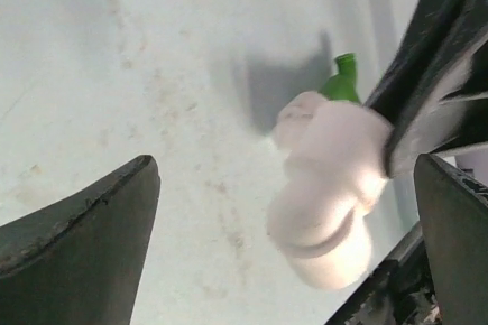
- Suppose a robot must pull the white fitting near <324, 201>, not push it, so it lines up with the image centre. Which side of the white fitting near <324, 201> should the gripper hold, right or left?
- left
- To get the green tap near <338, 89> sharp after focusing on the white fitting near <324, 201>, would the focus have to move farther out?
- yes
